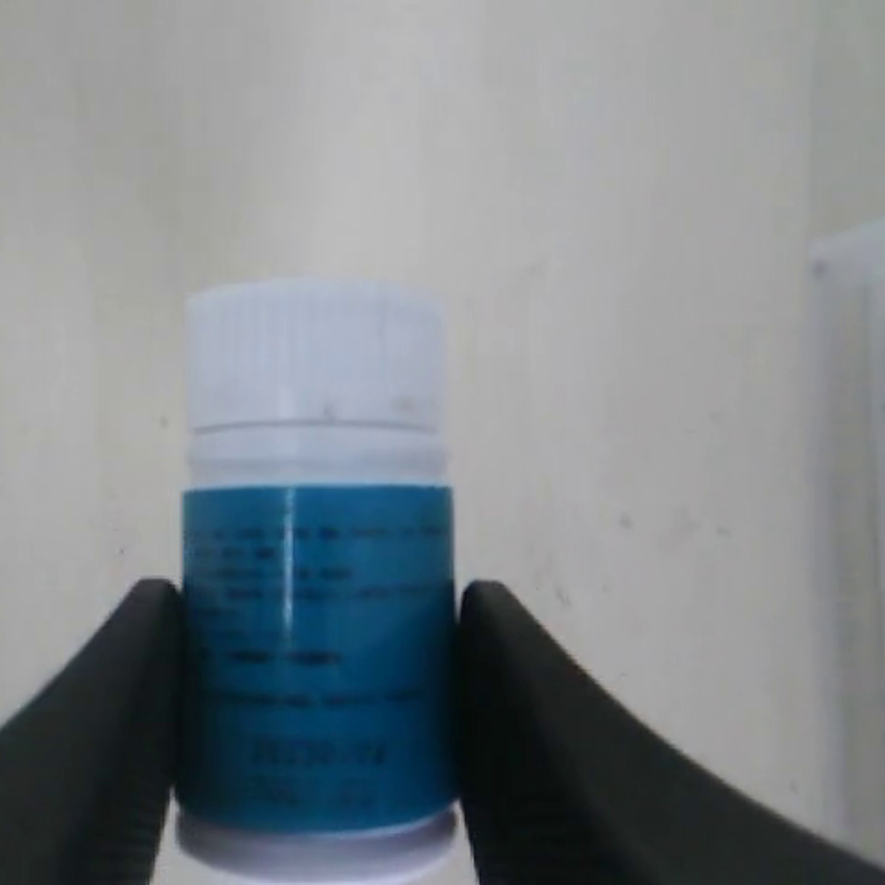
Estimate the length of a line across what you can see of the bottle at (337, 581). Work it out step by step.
Physical span ≈ 3.2 cm
Edges: (183, 581), (452, 581)
Span in the image = 452 - 183 = 269 px
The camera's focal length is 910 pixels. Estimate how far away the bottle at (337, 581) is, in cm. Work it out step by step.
Depth = focal length * physical span / span in the image = 910 * 3.2 / 269 = 10.8 cm
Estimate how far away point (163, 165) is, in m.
0.179
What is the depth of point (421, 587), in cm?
10.5
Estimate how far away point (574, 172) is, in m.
0.238
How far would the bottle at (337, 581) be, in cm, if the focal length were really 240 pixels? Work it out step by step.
Depth = focal length * physical span / span in the image = 240 * 3.2 / 269 = 2.9 cm
